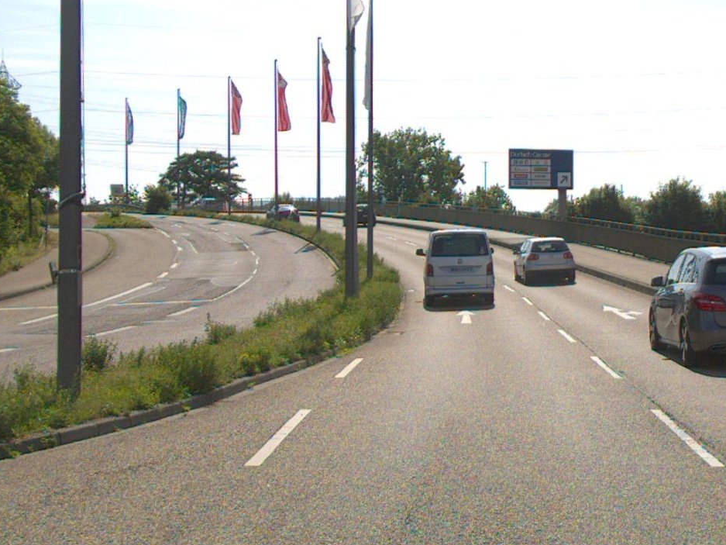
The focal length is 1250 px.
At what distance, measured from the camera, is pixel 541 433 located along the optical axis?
9844 millimetres

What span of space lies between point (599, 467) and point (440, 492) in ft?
4.49

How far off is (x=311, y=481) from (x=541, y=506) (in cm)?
166

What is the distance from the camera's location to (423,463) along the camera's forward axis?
8.64m

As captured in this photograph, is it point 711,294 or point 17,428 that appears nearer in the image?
point 17,428

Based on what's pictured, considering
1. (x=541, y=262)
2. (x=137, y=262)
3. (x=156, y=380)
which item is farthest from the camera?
(x=137, y=262)

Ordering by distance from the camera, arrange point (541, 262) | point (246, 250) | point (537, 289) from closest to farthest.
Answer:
point (537, 289)
point (541, 262)
point (246, 250)

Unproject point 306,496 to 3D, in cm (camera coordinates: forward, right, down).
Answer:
(768, -34, 129)

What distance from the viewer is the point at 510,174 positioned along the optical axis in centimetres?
6509

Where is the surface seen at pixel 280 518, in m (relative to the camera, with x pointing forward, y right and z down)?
(7.10, -0.45, 1.31)

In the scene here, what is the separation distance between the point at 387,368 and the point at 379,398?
2.78 metres

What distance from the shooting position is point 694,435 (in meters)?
9.76

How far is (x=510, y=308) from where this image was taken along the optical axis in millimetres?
27276

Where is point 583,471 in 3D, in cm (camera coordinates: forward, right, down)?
(830, 148, 128)

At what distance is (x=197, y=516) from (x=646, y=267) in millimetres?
33370

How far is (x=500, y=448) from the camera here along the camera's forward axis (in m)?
9.28

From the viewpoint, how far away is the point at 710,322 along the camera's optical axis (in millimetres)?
15261

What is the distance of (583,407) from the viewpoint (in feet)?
37.4

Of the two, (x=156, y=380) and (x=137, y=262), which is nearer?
(x=156, y=380)

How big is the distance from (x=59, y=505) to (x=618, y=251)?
42223 millimetres

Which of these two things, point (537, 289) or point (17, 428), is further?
point (537, 289)

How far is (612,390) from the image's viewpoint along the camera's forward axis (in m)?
12.6

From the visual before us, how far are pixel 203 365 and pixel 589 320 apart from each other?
11.6 meters
